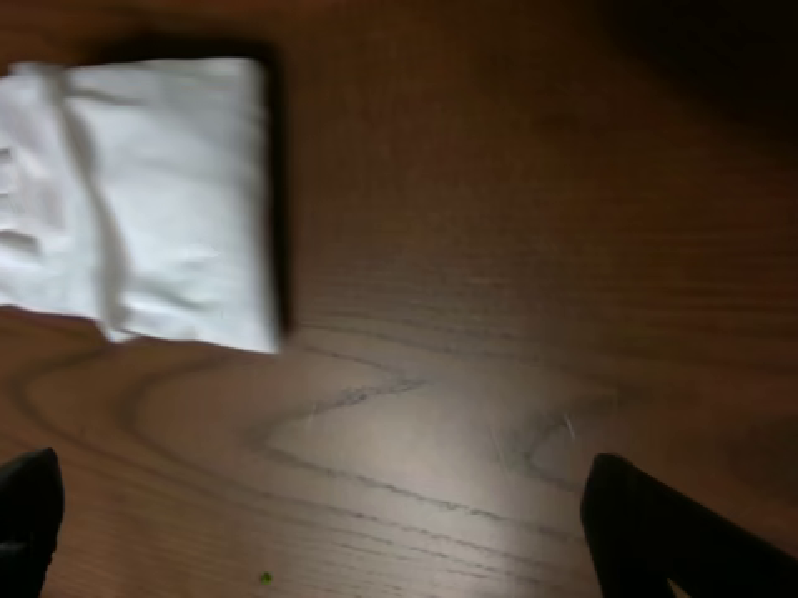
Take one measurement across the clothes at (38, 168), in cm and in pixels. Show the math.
Actual span ~ 14.4 cm
Opposite edges: (38, 65), (38, 311)
Apparent span = 311 - 65 = 246 px
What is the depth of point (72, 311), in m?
0.321
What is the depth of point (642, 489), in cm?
8.0
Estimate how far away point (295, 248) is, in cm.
27.8
